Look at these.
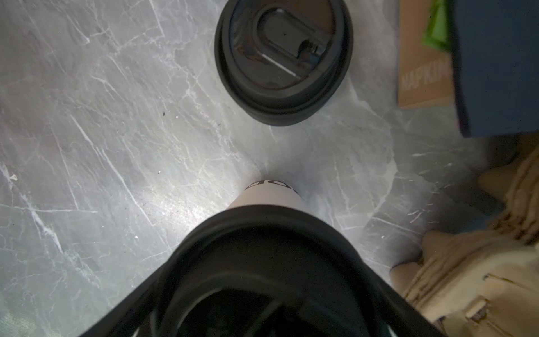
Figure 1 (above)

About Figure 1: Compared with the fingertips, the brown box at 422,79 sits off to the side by 111 mm to the right.
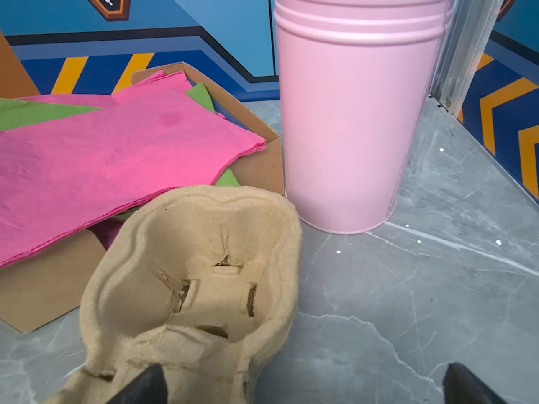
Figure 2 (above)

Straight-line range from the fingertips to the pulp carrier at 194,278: 116 mm.
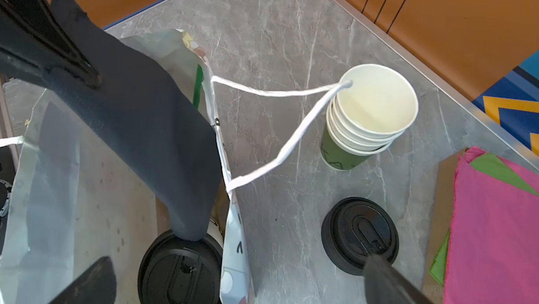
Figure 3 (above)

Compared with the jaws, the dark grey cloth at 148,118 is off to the left.
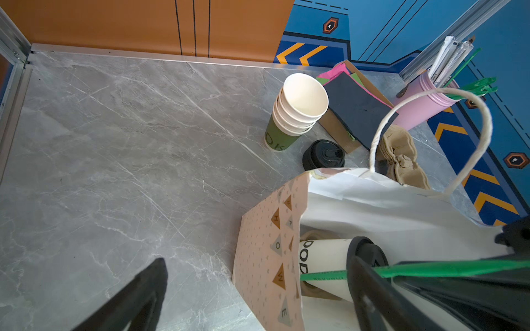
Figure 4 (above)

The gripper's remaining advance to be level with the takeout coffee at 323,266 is 120 mm.
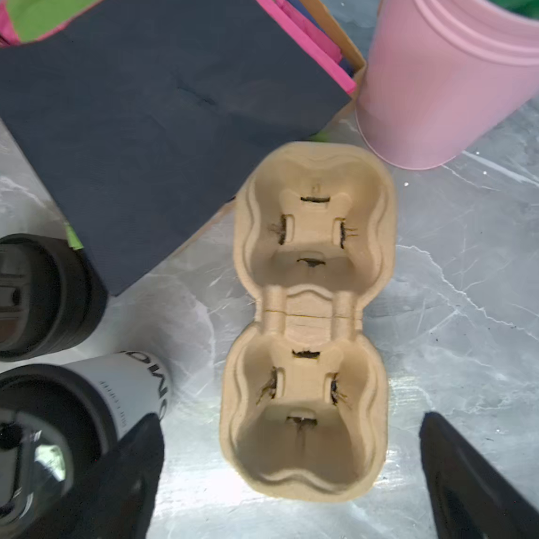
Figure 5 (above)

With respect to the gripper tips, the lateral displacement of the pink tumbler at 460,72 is 86 mm to the right.
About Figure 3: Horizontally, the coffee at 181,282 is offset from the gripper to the left.
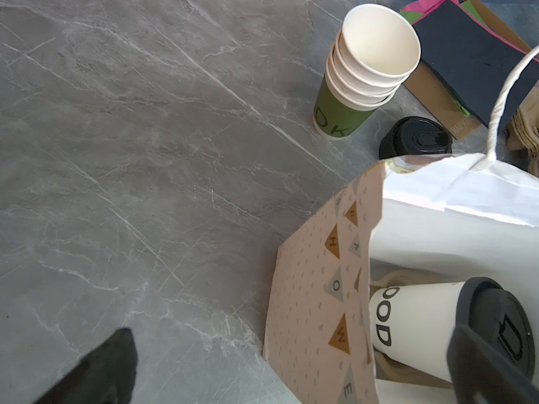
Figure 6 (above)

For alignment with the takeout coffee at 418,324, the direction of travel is right.
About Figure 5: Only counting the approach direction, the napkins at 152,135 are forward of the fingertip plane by 175 mm.
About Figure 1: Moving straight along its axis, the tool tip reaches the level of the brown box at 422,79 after 76 mm.
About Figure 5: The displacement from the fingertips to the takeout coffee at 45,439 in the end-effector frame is 112 mm to the left, 53 mm down and 33 mm forward.
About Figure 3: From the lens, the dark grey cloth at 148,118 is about 153 mm away.
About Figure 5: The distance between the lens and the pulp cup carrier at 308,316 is 203 mm.
